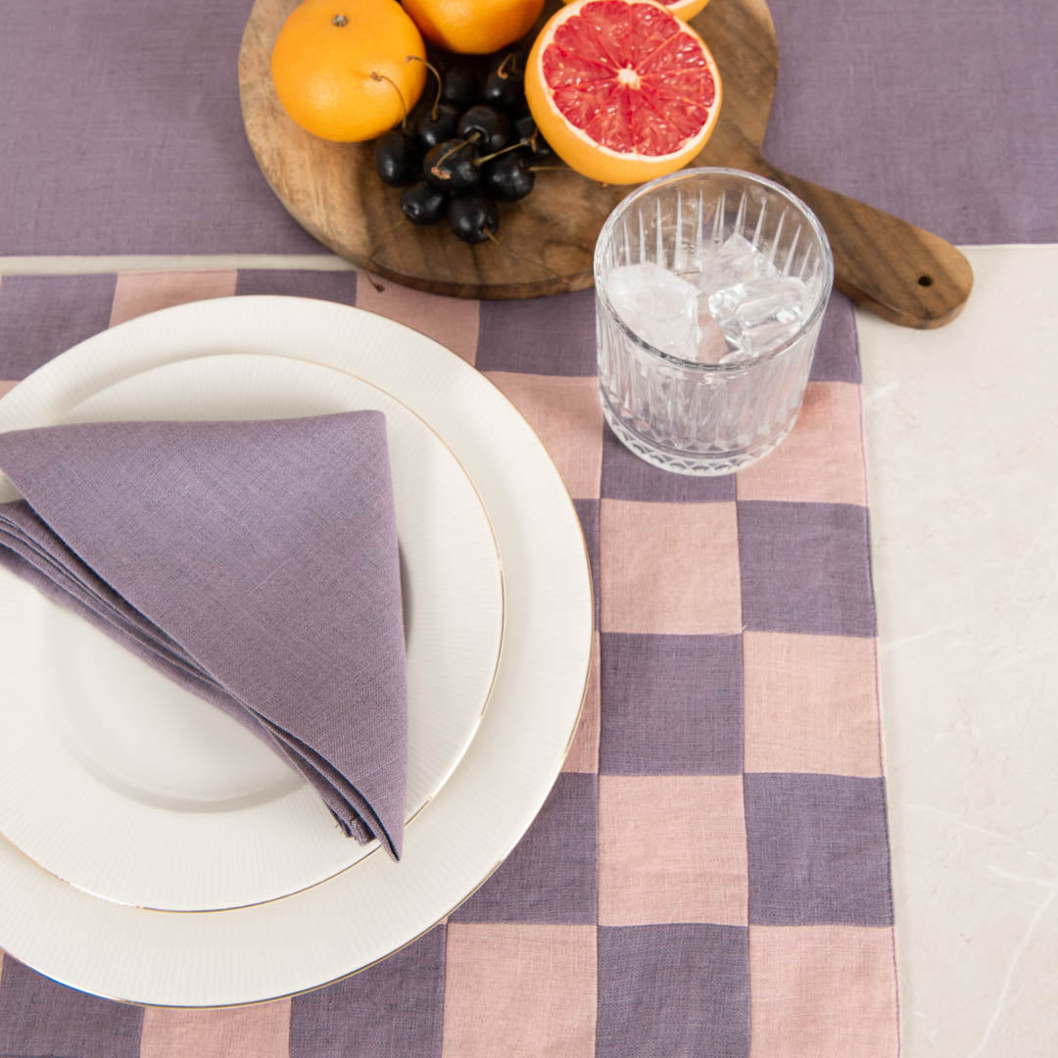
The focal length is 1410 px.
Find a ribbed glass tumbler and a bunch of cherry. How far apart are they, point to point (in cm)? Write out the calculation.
Ribbed glass tumbler: pixel (706, 316), depth ≈ 52.5 cm
Bunch of cherry: pixel (465, 150), depth ≈ 54.1 cm
Gap across the image ≈ 11.2 cm
Depth gap = 54.1 − 52.5 = 1.6 cm
Straight-line distance = √(gap across the image² + depth gap²) = √(11.2² + 1.6²) = 11.3 cm
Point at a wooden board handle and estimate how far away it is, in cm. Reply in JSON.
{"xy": [886, 257], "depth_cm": 56.6}
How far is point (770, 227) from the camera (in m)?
0.535
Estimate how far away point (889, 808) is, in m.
0.517
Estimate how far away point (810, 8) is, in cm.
62.1
